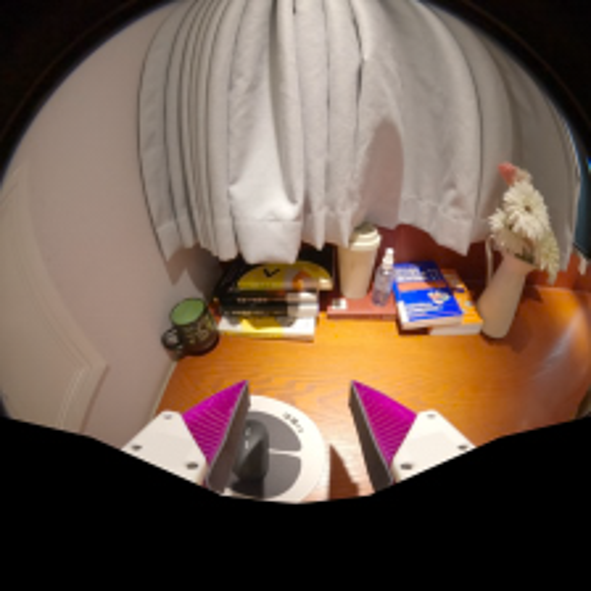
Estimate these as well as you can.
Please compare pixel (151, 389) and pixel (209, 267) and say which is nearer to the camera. pixel (151, 389)
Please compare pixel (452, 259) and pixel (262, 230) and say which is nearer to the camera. pixel (262, 230)
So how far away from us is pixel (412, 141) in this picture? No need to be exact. 36 centimeters
